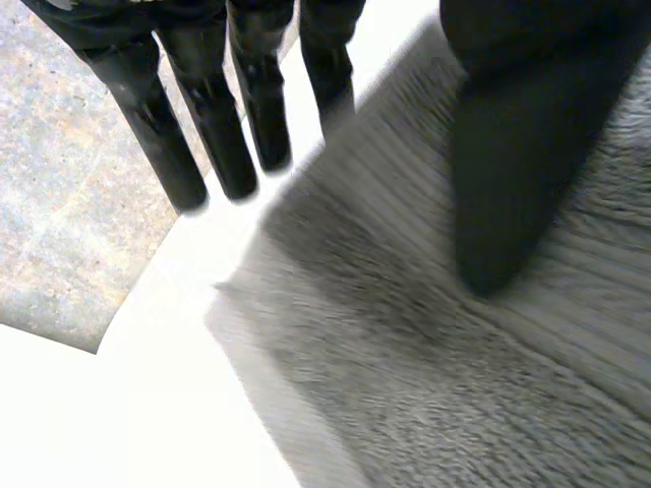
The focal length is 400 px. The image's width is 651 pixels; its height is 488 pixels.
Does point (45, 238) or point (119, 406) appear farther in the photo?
point (45, 238)

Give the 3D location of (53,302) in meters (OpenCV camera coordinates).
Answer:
(-0.358, 0.072, 0.519)

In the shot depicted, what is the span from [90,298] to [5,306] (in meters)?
0.093

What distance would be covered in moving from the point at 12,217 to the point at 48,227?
0.037m

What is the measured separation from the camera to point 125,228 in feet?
1.728

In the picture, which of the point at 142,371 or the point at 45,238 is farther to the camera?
the point at 45,238

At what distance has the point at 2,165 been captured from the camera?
454mm

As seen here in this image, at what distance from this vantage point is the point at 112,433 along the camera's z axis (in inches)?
13.32

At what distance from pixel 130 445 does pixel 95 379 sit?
22.1 cm

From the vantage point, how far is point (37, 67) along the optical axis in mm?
439

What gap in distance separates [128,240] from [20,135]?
166 millimetres

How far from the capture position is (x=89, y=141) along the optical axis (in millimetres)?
481

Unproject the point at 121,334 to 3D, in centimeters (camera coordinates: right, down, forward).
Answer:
(-24.6, 10.5, 47.7)

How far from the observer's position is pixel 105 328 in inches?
21.81

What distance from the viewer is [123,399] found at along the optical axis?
1.187ft

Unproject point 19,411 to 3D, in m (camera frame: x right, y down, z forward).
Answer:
(-0.304, 0.163, 0.393)

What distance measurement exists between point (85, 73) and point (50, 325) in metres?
0.326

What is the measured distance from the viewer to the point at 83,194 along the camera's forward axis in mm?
495

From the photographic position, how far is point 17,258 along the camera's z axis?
0.488m

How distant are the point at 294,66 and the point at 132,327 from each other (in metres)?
0.361
